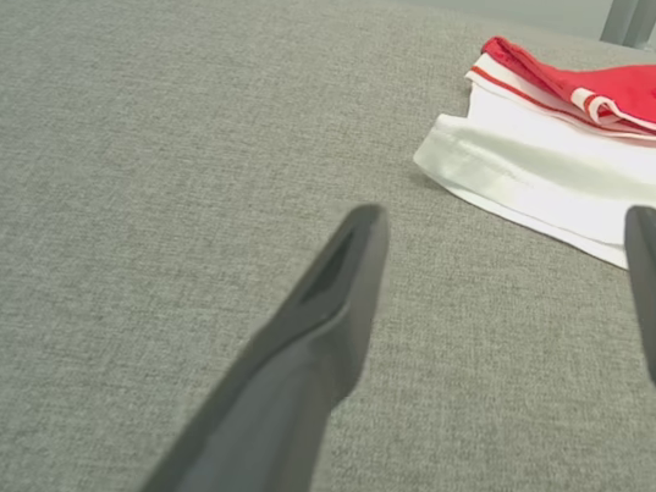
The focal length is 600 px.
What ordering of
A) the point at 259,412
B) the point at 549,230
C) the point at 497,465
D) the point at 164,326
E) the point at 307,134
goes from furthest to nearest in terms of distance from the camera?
the point at 307,134
the point at 549,230
the point at 164,326
the point at 497,465
the point at 259,412

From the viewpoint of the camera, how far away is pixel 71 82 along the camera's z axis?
0.292 m

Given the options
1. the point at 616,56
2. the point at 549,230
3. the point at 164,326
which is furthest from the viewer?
the point at 616,56

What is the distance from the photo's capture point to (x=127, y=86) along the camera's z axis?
0.290 m

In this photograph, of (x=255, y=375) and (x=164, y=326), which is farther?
(x=164, y=326)

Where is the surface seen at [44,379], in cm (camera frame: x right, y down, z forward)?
(-7.6, 3.6, 19.1)

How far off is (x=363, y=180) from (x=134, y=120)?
0.328 feet

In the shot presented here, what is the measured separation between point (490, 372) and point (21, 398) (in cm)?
13.1

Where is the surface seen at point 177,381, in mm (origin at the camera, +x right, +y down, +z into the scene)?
(-41, 38, 190)

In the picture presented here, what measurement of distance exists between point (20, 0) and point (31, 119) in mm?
122

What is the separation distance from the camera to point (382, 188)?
0.243 m

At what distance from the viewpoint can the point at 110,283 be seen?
0.213 m

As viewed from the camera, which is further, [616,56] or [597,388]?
[616,56]

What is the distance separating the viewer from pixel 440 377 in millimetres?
187

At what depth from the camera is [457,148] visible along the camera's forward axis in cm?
23.3

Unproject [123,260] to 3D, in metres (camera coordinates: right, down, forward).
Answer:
(-0.065, 0.004, 0.220)

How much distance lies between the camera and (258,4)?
1.198ft

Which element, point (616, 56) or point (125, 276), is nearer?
point (125, 276)

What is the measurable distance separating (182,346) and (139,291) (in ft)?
0.085

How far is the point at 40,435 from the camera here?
0.181 meters

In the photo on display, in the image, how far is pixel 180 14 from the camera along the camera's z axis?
1.141 feet

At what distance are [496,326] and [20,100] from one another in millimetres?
219

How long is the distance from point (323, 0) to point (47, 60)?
158 millimetres
